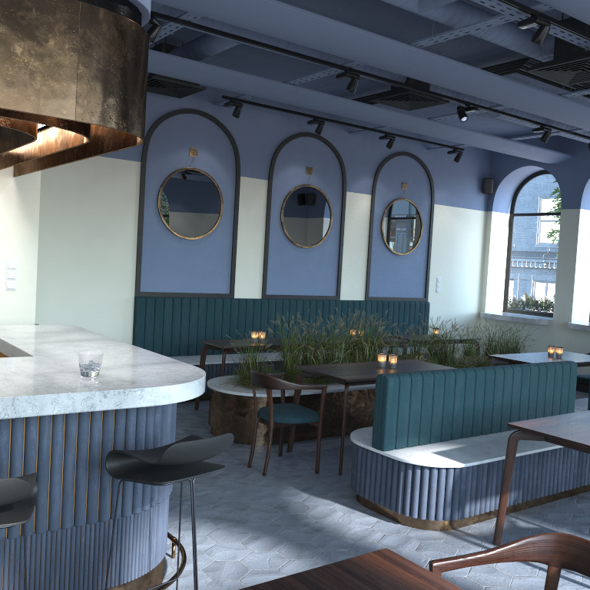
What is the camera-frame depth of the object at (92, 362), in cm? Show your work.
Edges: (90, 351), (90, 377)
True size parallel to the image plane ~ 11.8 cm
Apparent size = 377 - 351 = 26 px
Focal length ~ 680 px
Distance from the camera = focal length * true size / apparent size = 680 * 11.8 / 26 = 308.6 cm
